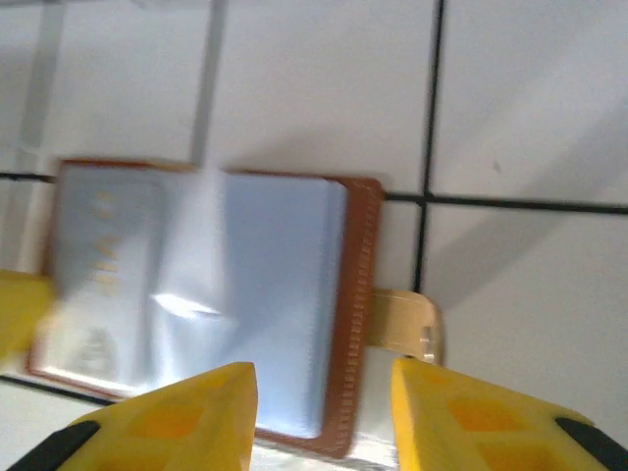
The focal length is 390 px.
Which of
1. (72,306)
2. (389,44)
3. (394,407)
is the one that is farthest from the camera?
(72,306)

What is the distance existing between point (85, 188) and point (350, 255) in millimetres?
130

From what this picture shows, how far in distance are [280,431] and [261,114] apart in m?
0.13

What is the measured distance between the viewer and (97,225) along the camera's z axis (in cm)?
17.5

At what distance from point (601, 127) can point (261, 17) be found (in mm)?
143

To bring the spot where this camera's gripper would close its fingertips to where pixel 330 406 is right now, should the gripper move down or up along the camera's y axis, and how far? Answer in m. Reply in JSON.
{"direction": "down", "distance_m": 0.027}

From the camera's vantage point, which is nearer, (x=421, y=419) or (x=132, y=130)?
(x=421, y=419)

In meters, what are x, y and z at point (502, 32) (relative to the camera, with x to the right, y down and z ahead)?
(0.072, -0.079, 0.146)

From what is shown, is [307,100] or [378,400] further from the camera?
[307,100]

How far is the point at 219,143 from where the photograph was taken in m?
0.17

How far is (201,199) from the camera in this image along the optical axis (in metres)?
0.16

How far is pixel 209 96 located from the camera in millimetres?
175

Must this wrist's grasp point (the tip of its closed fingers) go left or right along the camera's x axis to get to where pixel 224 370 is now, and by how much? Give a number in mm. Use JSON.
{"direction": "left", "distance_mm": 22}

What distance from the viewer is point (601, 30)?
13.7 cm

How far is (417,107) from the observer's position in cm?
15.1

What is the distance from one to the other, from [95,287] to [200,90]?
0.330ft

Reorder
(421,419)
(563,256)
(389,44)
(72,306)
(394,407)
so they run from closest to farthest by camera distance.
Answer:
(421,419), (394,407), (563,256), (389,44), (72,306)

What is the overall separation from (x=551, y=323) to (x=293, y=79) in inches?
5.37

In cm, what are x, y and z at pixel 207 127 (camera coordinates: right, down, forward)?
(-4.8, -5.1, 17.3)

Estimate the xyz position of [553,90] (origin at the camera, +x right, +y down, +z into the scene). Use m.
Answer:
(0.087, -0.054, 0.139)

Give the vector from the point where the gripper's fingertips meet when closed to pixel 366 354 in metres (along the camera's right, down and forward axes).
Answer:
(0.018, 0.008, 0.051)

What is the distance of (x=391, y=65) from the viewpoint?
0.15m

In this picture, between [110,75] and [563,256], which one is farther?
[110,75]

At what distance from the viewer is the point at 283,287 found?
5.83 inches

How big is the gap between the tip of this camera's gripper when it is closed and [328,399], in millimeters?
54

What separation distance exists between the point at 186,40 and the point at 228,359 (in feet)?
0.48

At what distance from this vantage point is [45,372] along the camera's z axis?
0.593 ft
